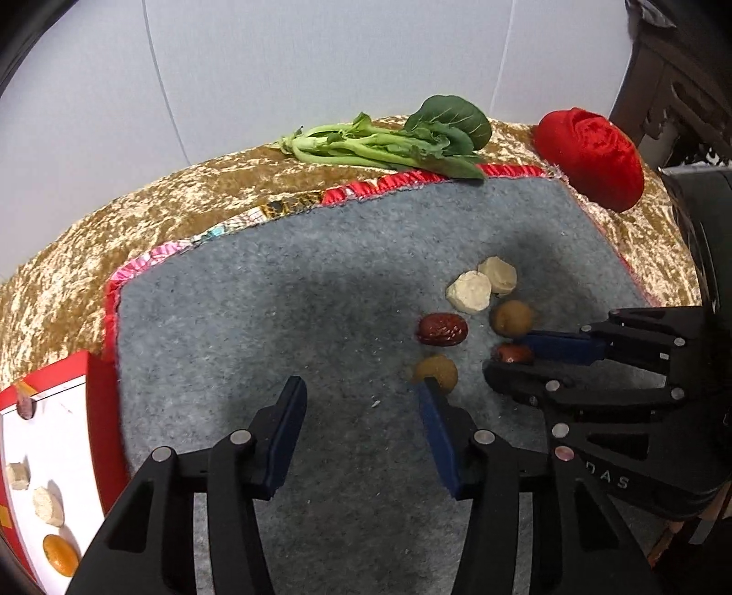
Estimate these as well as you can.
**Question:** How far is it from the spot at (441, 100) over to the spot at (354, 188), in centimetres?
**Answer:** roughly 11.3cm

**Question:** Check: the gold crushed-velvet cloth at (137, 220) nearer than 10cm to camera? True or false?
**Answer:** false

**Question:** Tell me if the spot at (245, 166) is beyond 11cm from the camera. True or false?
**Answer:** true

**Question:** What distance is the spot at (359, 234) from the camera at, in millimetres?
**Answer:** roughly 178mm

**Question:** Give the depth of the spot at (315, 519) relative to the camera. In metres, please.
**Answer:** roughly 0.103m

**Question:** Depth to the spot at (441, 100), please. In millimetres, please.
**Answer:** roughly 181mm

